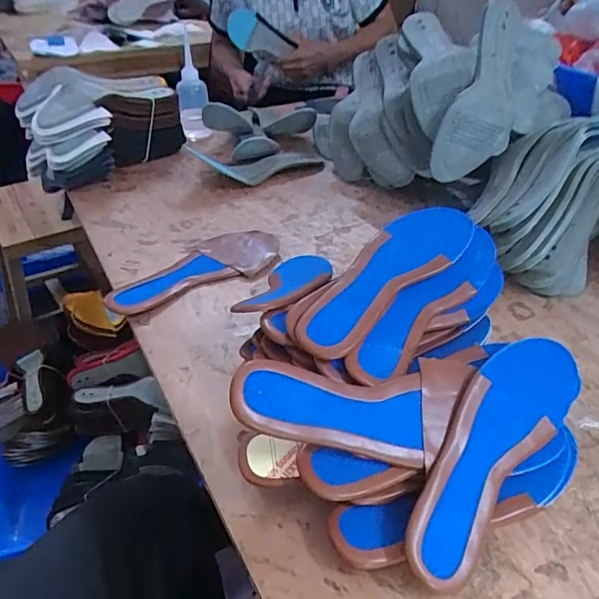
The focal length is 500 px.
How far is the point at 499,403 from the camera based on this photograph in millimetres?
393

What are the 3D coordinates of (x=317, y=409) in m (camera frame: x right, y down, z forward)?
(0.013, 0.079, 0.358)

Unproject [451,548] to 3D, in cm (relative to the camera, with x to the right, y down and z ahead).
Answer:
(10.2, 16.8, 33.7)

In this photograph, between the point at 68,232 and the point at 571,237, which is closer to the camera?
the point at 571,237

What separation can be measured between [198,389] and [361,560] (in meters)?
0.22

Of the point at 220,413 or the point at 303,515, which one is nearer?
the point at 303,515

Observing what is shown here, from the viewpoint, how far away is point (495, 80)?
590mm

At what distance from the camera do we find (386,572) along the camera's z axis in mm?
348

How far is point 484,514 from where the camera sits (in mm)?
358

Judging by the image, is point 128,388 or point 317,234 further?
point 128,388

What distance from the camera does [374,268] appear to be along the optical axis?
452 mm

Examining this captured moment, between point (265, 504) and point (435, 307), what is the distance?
223 mm

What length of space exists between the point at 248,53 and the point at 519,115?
0.76 m

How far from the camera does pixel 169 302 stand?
57.0 cm

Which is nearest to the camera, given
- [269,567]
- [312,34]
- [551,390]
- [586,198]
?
[269,567]

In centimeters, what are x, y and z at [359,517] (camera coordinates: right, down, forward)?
(4.2, 15.6, 35.7)

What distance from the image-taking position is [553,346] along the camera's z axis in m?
0.41

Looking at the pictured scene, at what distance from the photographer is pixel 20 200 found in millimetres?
1363

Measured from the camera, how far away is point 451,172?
637 mm

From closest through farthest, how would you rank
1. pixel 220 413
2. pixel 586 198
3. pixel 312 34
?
pixel 220 413 < pixel 586 198 < pixel 312 34

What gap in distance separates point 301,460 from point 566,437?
218mm

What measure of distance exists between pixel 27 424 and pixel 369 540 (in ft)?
3.45

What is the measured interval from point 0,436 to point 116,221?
0.72 meters
